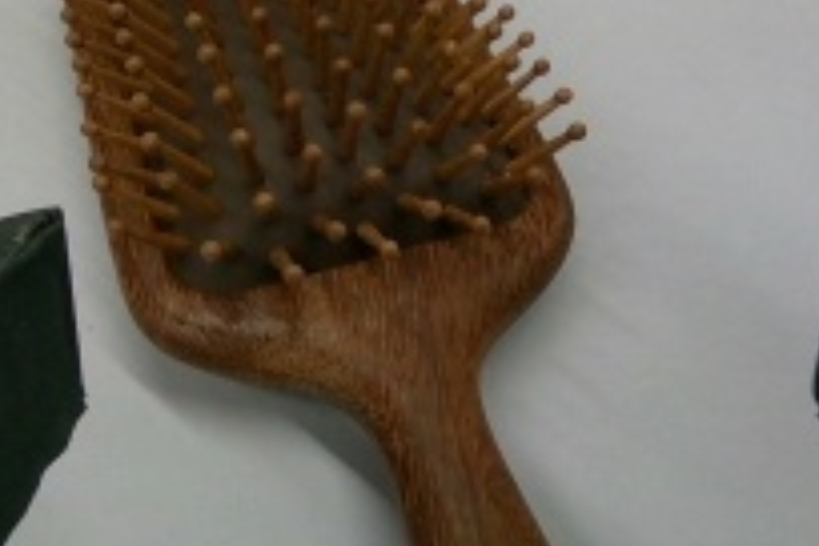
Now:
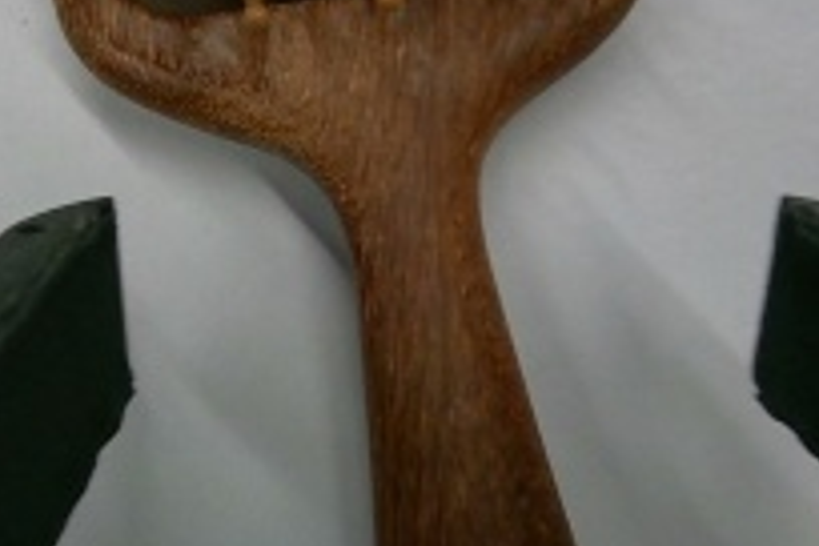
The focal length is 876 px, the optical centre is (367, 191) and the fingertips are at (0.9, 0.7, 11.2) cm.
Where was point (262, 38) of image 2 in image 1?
[293, 301]
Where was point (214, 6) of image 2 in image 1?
[253, 282]
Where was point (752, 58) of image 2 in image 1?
[672, 283]
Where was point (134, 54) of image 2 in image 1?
[192, 325]
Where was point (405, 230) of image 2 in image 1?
[428, 430]
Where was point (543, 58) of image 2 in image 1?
[510, 291]
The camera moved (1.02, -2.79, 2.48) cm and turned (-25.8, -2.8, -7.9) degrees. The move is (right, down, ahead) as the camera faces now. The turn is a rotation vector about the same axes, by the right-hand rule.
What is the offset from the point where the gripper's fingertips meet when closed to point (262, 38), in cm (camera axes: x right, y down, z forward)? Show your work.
Same point in image 1: (293, 301)
Lens distortion: small
With the camera's turn undone = (293, 301) rotated by (25.8, 2.8, 7.9) degrees = (347, -112)
Shift in y = -112 - 38 = -150 px
Pixels from centre = -112 - 191 = -303 px
Depth = (focal length × move down - pixels from centre × move ahead) / shift = (876 × (-2.79) - (-303) × 2.48) / (-150) = (-2444.04 - (-751.44)) / (-150) = -1692.6 / (-150) = 11.3 cm
Right of the camera = (x - centre x) × depth / focal length = (262 - 367) × 11.3 / 876 = -1.4 cm
Down from the camera = (y - centre y) × depth / focal length = (38 - 191) × 11.3 / 876 = -2.0 cm
Offset = (right, down, depth) - fingertips = (-1.4, -2.0, 11.3) - (0.9, 0.7, 11.2) = (-2.3, -2.7, 0.1) cm
Would the fingertips close on that exact spot? no
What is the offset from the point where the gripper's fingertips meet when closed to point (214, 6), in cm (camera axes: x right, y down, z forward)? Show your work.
Same point in image 1: (253, 282)
Lens distortion: small
With the camera's turn undone = (253, 282) rotated by (25.8, 2.8, 7.9) degrees = (308, -139)
Shift in y = -139 - 6 = -145 px
Pixels from centre = -139 - 191 = -330 px
Depth = (focal length × move down - pixels from centre × move ahead) / shift = (876 × (-2.79) - (-330) × 2.48) / (-145) = (-2444.04 - (-818.4)) / (-145) = -1625.64 / (-145) = 11.2 cm
Right of the camera = (x - centre x) × depth / focal length = (214 - 367) × 11.2 / 876 = -2.0 cm
Down from the camera = (y - centre y) × depth / focal length = (6 - 191) × 11.2 / 876 = -2.4 cm
Offset = (right, down, depth) - fingertips = (-2.0, -2.4, 11.2) - (0.9, 0.7, 11.2) = (-2.9, -3.1, 0.0) cm
Would the fingertips close on that exact spot? no
